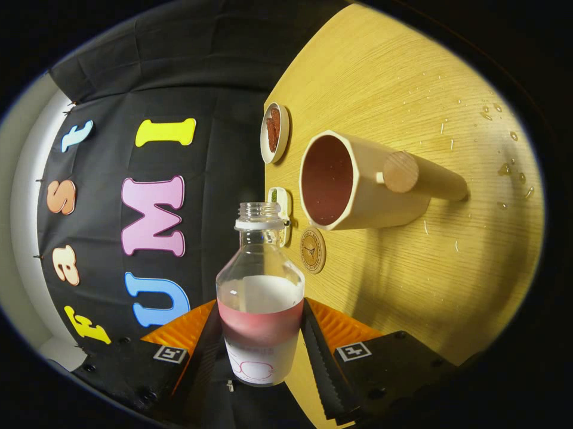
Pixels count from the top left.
Prompt: between the spot at pixel <169, 142> and the spot at pixel <320, 310> which is further from camera
Use a full sentence.
Response: Ranking the spot at pixel <169, 142> and the spot at pixel <320, 310> by depth, the farther comes out as the spot at pixel <169, 142>.

Prompt: between the spot at pixel <311, 303> and the spot at pixel <170, 158> which is further from camera
Use a full sentence.
Response: Ranking the spot at pixel <311, 303> and the spot at pixel <170, 158> by depth, the farther comes out as the spot at pixel <170, 158>.

Prompt: between the spot at pixel <100, 234> and the spot at pixel <239, 115> which is further from camera
Use a full sentence.
Response: Ranking the spot at pixel <100, 234> and the spot at pixel <239, 115> by depth, the farther comes out as the spot at pixel <239, 115>.

Prompt: Say the depth of the spot at pixel <161, 248>. Use a full sentence.
Response: From the lens, the spot at pixel <161, 248> is about 25.2 in away.

Prompt: How far is the spot at pixel <320, 310> from the spot at pixel <311, 303>? Use a full sentence.
Response: The spot at pixel <320, 310> and the spot at pixel <311, 303> sit about 0.5 in from each other.

Prompt: The spot at pixel <100, 234> and the spot at pixel <239, 115>: distance? Use a full sentence.
Response: As the crow flies, the spot at pixel <100, 234> to the spot at pixel <239, 115> is 35.3 in.

